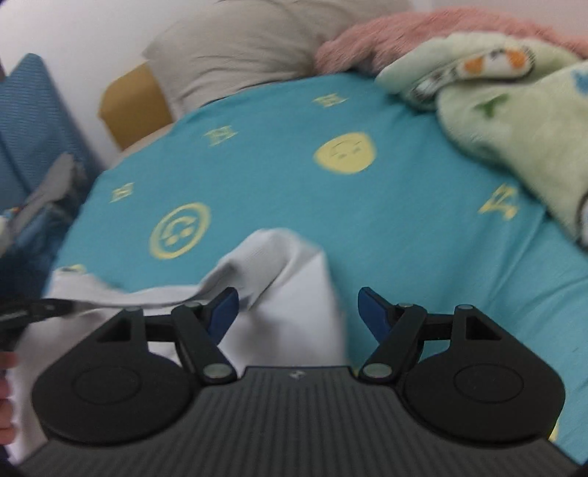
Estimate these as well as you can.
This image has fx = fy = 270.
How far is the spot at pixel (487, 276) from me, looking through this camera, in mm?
around 155 mm
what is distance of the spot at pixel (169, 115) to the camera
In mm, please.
around 591 mm
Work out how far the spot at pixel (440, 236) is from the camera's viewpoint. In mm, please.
around 193 mm
